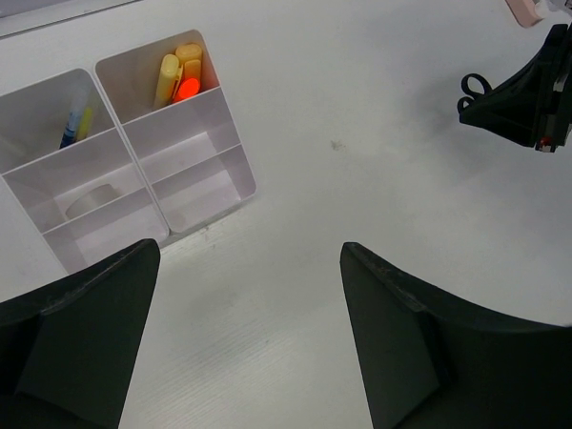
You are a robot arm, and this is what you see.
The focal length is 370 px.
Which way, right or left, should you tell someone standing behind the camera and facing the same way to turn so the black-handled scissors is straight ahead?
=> right
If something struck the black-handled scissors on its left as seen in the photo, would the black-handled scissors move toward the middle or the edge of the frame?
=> the edge
